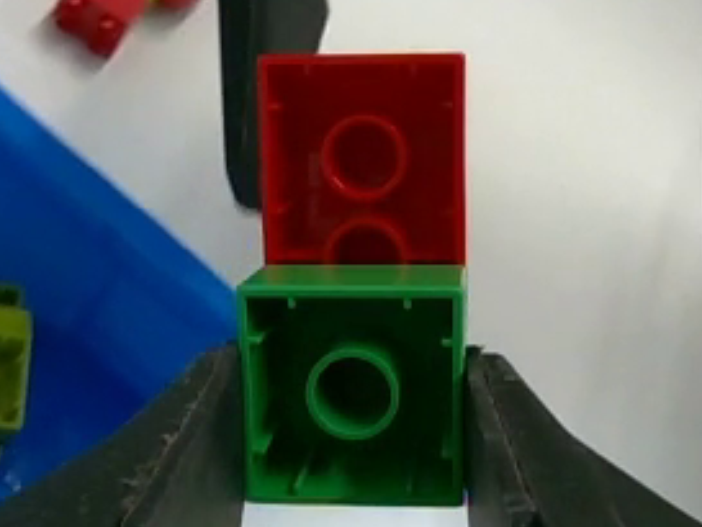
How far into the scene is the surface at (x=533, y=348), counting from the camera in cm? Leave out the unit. 51.2
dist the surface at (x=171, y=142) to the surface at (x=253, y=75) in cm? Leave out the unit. 27.9
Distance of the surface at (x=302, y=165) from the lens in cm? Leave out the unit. 16.0
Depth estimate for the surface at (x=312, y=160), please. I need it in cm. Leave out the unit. 16.0
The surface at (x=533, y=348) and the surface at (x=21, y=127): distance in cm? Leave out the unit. 28.5
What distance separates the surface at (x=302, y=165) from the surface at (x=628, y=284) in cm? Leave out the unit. 44.1
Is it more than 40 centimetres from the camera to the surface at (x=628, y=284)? Yes.
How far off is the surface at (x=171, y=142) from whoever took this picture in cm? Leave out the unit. 45.3
